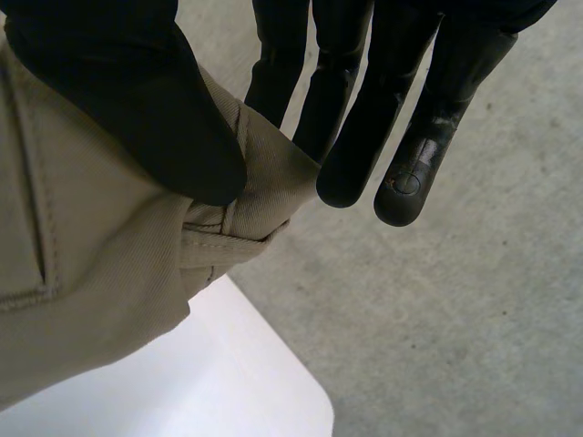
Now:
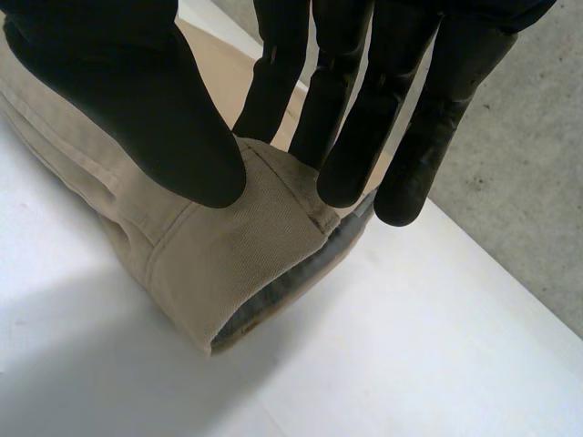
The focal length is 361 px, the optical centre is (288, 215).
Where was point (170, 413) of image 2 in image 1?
out of view
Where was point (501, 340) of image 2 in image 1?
[183, 352]
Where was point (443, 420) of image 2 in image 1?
[69, 413]
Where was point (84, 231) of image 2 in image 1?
out of view
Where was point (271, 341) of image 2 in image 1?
out of view
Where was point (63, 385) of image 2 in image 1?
out of view
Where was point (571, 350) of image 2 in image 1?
[264, 353]
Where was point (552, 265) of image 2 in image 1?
[270, 290]
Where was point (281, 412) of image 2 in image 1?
out of view
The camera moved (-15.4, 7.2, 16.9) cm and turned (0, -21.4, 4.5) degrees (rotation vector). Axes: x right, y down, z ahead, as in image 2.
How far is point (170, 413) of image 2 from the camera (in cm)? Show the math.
Same point in image 1: out of view, so can't triangulate
Depth ~ 13.7 cm
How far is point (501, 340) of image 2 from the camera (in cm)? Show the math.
Same point in image 1: (183, 352)
Lens distortion: small
Corrected for the turn = (183, 352) rotated by (0, 21.4, -4.5) degrees = (331, 350)
Shift in x = 331 - 501 = -170 px
Pixels from centre = 331 - 288 = 43 px
Depth = (focal length * move right - pixels from centre * move ahead) / shift = (361 * (-15.4) - 43 * 16.9) / (-170) = (-5559.4 - 726.7) / (-170) = -6286.1 / (-170) = 37.0 cm
